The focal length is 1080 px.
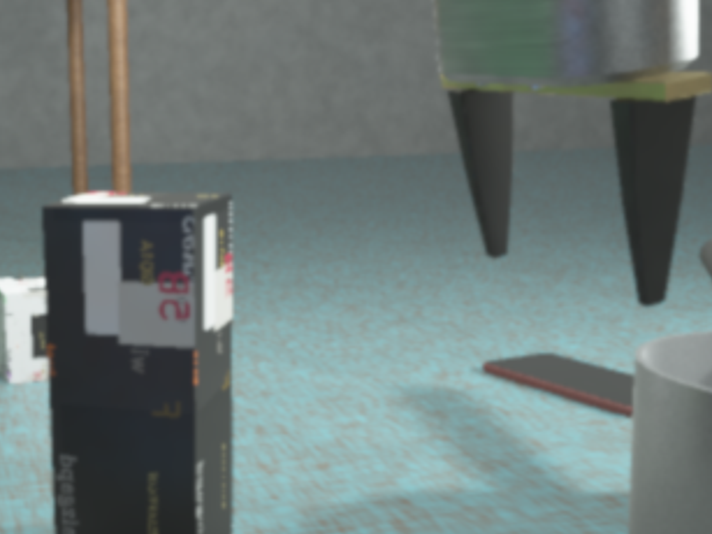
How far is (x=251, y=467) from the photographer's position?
669mm

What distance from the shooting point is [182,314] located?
0.471 meters

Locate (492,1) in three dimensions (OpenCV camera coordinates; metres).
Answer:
(0.047, -0.094, 0.406)

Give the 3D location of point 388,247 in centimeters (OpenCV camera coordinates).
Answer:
(4.5, -2.9, 168.3)

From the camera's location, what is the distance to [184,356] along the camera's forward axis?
0.474m

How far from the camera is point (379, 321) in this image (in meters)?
1.126

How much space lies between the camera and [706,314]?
46.96 inches

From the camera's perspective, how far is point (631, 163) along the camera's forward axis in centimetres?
38.3

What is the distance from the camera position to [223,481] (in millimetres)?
534

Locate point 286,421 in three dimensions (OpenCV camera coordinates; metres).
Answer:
(-0.050, 0.110, 0.770)

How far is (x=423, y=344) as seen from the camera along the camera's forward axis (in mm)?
1025

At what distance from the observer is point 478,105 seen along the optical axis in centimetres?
46.9
